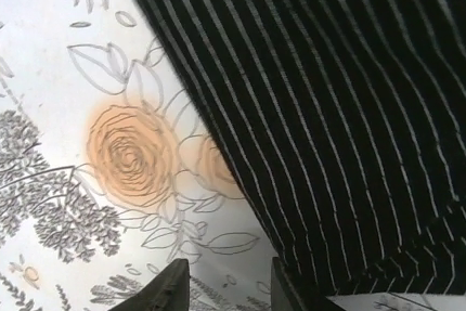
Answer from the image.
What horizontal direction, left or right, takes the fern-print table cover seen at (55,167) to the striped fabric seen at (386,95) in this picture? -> right
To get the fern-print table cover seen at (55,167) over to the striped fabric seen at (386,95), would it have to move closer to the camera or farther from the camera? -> closer
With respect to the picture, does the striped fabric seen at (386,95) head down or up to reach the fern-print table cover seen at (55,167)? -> down
